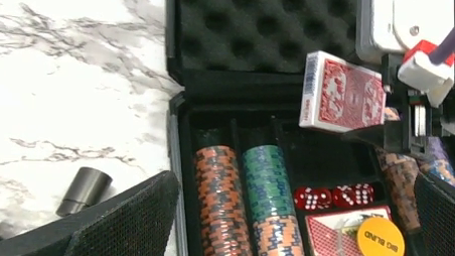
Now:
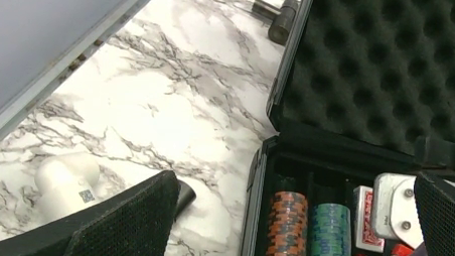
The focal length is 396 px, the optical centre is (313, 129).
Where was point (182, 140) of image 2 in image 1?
[83, 121]
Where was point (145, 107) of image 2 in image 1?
[28, 95]
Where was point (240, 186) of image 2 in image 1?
[160, 153]
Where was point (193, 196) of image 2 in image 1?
[108, 178]
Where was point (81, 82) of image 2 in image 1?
out of view
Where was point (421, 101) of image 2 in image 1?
[331, 14]
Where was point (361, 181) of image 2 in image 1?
[289, 114]
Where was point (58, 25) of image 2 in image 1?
out of view
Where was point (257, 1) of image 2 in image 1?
out of view
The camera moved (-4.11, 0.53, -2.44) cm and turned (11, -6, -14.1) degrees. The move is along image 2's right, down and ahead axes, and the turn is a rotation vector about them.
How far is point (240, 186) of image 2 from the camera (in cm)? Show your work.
Same point in image 1: (160, 153)
Lens distortion: small
Without the rotation = (160, 153) rotated by (-11, 6, 14.1) degrees = (193, 195)
Disparity in x = 193 - 240 = -47 px
Pixels from centre = 193 - 313 = -120 px
Depth = (focal length * move right - pixels from centre * move ahead) / disparity = (396 * (-4.11) - (-120) * (-2.44)) / (-47) = (-1627.56 - 292.8) / (-47) = -1920.36 / (-47) = 40.9 cm
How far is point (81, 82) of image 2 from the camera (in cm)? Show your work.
Same point in image 1: out of view, so can't triangulate
Estimated depth ≈ 40.3 cm
